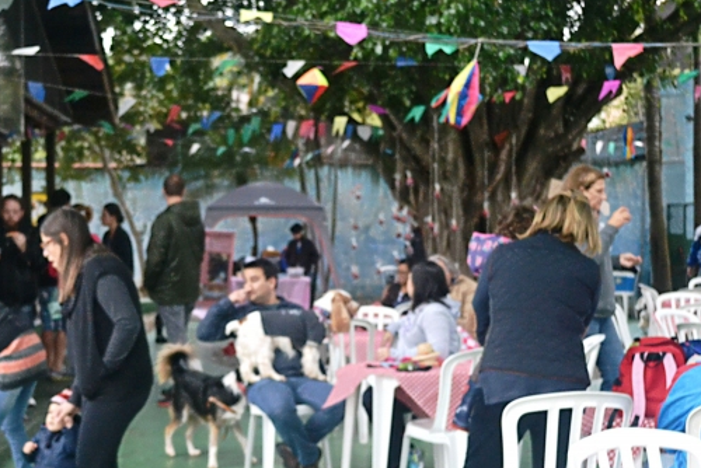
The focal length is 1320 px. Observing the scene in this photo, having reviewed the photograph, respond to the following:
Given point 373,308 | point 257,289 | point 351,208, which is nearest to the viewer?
point 257,289

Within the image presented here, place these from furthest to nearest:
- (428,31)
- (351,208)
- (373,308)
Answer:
1. (351,208)
2. (428,31)
3. (373,308)

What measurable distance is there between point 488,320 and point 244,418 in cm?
419

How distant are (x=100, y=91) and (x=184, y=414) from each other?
8.77 meters

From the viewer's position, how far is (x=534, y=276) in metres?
4.90

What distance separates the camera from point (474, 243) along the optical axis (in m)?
10.8

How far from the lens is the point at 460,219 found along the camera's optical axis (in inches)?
615

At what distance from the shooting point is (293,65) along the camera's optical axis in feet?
42.9

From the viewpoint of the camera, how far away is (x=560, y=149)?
52.1ft

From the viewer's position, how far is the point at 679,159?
27532 mm

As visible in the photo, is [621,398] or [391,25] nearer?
[621,398]

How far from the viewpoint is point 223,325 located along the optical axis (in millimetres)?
7995

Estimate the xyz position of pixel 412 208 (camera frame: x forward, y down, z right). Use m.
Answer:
(19.79, -0.38, 0.92)

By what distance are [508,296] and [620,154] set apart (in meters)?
23.4

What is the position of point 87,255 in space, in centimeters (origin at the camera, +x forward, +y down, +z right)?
(558, 9, -113)

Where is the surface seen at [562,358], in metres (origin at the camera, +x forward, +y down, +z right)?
(4.90, 0.46, 0.78)

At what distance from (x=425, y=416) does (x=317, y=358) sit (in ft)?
3.34

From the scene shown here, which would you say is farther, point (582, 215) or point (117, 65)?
point (117, 65)

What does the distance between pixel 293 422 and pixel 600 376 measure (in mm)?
1903

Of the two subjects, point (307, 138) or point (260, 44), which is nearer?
point (260, 44)

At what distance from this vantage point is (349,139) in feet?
84.6

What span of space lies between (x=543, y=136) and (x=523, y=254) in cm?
1096

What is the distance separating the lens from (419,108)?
15402 mm
